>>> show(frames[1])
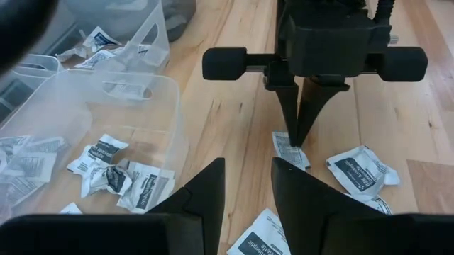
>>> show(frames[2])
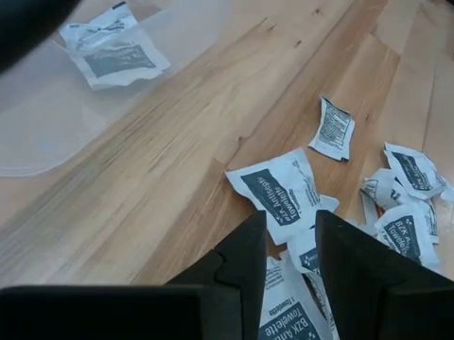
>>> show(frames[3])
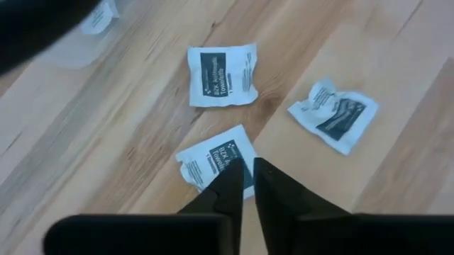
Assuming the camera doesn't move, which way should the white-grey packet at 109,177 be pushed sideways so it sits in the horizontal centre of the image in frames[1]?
right

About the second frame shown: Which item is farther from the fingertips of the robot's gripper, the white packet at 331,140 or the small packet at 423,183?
the small packet

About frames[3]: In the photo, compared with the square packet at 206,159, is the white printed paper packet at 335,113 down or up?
up

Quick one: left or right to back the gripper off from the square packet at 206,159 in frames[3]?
right

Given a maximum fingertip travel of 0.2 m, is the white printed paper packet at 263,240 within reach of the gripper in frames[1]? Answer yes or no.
yes

